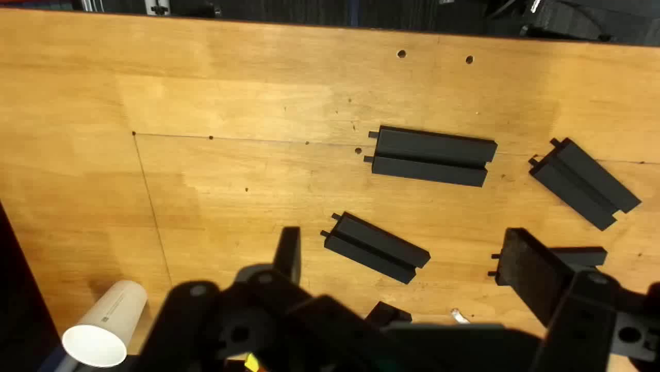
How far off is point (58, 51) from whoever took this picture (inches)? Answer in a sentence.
Point (58, 51) lies at roughly 18.1 inches from the camera.
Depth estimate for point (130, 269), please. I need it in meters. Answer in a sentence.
Measured from the camera, point (130, 269) is 0.632 meters away.
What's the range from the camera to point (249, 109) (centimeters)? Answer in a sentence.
In this image, the depth of point (249, 109) is roughly 48.8 centimeters.
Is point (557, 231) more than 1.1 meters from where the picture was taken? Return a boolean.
False
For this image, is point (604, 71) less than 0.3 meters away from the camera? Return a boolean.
False
